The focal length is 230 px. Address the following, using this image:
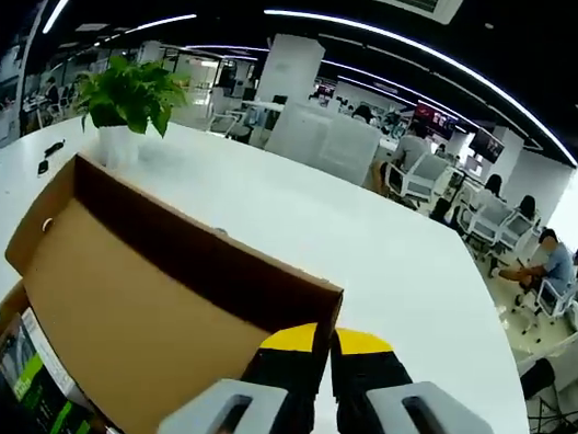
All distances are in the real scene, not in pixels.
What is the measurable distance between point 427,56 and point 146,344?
16.315 feet

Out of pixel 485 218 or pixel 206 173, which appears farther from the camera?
pixel 485 218

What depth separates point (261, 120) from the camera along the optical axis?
375.9cm

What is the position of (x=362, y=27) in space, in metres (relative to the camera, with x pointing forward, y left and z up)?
(2.600, -1.051, 3.039)

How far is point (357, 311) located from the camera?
335 millimetres

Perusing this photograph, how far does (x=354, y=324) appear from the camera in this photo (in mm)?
311

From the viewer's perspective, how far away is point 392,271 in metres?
0.449

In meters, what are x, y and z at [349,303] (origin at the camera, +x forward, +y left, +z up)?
(0.349, -0.097, -0.141)

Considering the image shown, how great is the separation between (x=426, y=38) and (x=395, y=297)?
3738mm

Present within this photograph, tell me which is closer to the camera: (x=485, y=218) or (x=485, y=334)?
(x=485, y=334)

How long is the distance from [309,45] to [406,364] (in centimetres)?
563.9

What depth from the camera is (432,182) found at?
2.236m

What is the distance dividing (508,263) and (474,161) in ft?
6.156

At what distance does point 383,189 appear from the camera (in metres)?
2.511

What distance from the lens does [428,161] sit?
2.054 metres

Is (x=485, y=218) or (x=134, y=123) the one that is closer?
(x=134, y=123)

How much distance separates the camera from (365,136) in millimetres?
879
